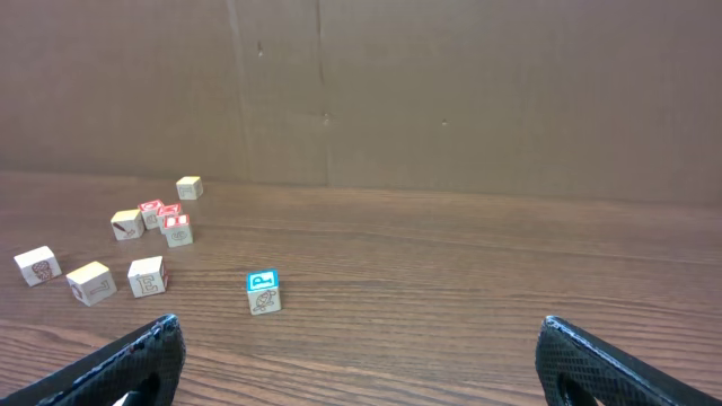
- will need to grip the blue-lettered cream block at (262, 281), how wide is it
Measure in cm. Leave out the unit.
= 2.8
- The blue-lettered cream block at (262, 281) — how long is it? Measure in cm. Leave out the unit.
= 4.2
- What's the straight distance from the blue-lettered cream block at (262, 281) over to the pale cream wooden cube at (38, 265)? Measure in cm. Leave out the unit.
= 27.0
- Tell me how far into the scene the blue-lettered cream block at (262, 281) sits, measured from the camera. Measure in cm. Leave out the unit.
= 36.5
